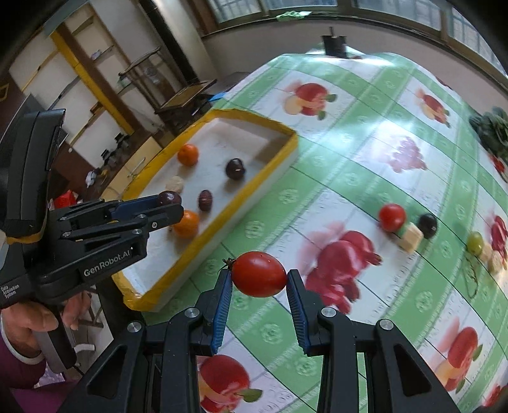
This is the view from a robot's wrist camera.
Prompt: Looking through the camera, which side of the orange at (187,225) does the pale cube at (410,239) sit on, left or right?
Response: right

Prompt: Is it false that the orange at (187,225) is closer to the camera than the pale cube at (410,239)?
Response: yes

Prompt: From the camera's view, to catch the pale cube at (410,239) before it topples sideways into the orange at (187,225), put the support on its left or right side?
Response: left

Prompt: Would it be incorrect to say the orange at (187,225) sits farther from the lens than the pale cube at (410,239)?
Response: no

